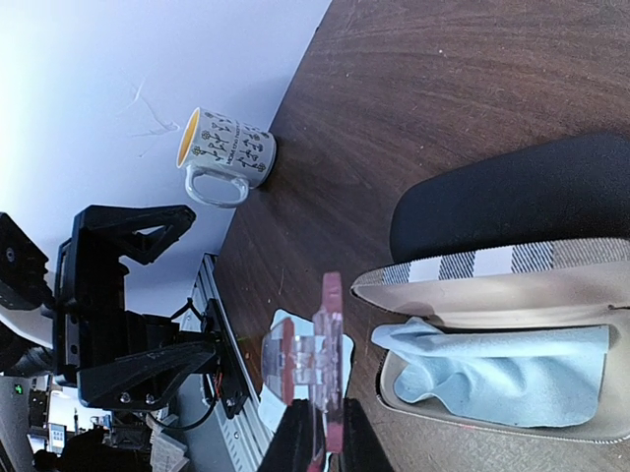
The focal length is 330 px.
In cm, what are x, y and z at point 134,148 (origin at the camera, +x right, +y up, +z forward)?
(-30.1, 13.7, 47.3)

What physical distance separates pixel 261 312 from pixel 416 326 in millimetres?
253

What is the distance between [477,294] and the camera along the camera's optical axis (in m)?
0.136

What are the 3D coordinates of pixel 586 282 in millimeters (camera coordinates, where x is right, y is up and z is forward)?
(99, -18, 96)

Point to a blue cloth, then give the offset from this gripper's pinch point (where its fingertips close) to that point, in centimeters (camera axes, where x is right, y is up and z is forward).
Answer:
[493, 369], offset (8.9, -1.6, 5.6)

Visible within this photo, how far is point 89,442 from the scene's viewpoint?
2052 mm

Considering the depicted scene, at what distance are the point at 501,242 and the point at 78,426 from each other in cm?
392.1

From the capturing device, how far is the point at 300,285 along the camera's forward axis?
33.8 cm

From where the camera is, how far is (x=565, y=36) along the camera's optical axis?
0.494ft

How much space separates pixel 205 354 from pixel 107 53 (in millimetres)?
474

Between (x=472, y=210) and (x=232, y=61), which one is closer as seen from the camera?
(x=472, y=210)

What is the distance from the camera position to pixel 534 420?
0.110 metres

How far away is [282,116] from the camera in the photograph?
18.32 inches

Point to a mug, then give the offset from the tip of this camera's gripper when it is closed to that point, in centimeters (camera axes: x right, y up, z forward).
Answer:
(221, 151), offset (-12.5, 15.8, 31.1)

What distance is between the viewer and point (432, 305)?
0.560 ft

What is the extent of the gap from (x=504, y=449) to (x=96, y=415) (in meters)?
4.106

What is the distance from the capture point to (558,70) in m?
0.156

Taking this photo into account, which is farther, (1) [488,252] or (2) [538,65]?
(2) [538,65]

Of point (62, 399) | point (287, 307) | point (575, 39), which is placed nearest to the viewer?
point (575, 39)
